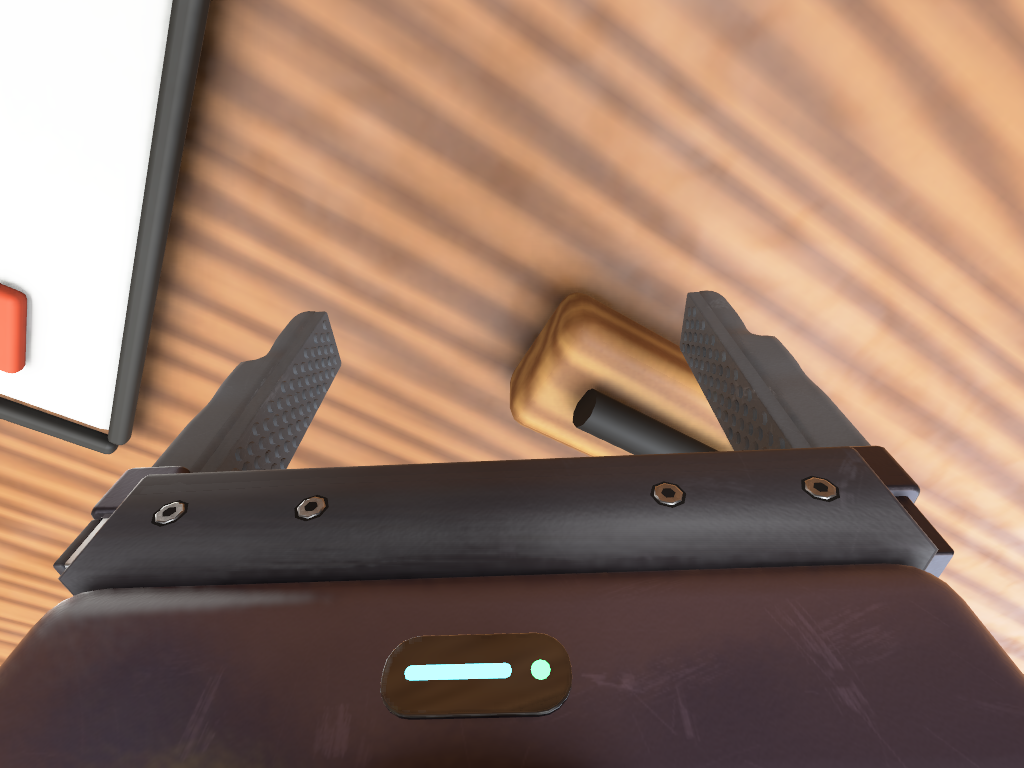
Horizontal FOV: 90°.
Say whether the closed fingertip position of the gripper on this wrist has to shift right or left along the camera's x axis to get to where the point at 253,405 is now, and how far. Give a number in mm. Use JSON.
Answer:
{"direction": "left", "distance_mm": 58}

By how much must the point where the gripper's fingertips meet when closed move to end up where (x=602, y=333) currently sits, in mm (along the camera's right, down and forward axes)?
(34, -1, 21)

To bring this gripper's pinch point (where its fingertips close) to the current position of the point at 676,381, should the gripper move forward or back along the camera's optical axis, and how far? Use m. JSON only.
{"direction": "forward", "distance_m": 0.031}

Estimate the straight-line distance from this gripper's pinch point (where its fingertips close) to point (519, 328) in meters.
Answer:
0.057

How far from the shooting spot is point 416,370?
0.759 ft

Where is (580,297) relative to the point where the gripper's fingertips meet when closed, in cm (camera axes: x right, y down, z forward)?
(2.8, -1.6, 3.6)

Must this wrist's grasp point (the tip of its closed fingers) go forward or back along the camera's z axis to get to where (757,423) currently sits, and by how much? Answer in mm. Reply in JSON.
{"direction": "back", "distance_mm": 52}

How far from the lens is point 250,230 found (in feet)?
0.643

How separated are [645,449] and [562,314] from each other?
60 millimetres

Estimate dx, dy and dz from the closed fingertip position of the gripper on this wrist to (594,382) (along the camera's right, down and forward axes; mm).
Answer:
(33, 17, 30)

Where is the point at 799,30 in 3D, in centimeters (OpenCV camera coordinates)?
(9.0, -11.1, 16.0)

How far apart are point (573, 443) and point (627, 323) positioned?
0.053m

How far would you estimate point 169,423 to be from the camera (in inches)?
9.81

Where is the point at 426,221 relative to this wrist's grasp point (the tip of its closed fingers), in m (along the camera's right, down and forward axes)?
(-0.031, -0.044, 0.031)

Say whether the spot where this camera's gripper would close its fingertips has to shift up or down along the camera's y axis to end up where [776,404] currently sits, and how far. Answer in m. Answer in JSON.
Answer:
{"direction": "down", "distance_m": 0.022}

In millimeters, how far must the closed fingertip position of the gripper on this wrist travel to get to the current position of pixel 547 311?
56

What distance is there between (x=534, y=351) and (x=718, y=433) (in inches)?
3.21

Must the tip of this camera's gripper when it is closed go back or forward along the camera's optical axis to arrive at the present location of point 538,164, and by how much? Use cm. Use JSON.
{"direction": "forward", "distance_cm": 2.0}

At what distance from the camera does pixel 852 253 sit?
7.89 inches

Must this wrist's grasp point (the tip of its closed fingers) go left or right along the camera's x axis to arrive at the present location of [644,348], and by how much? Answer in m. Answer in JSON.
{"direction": "right", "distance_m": 0.051}
